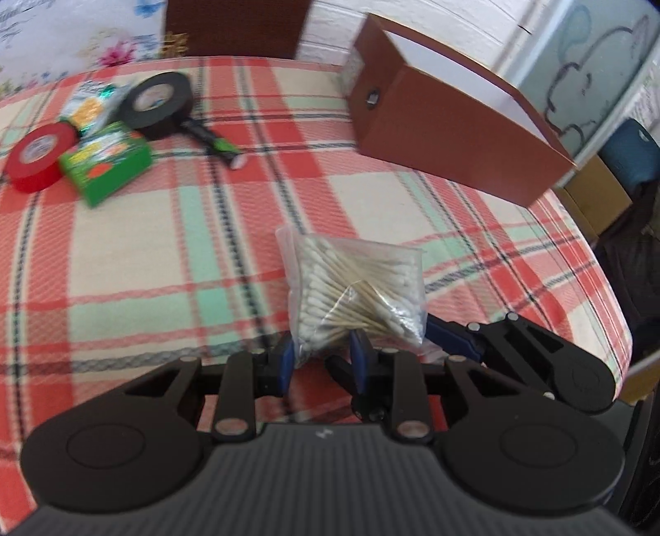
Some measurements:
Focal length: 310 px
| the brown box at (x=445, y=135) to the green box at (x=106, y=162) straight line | 292 mm |
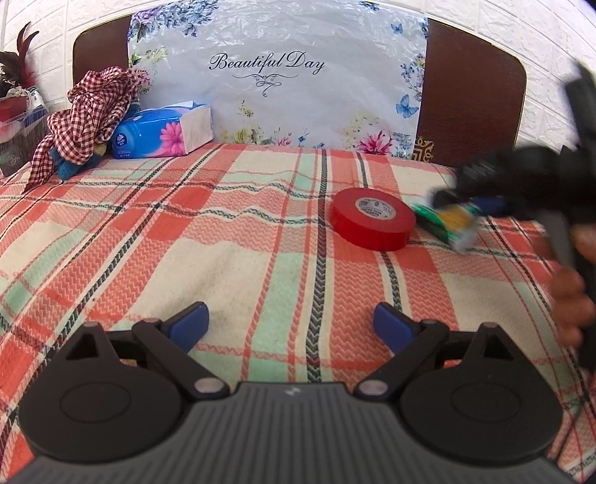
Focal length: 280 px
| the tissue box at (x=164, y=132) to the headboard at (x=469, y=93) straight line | 468 mm |
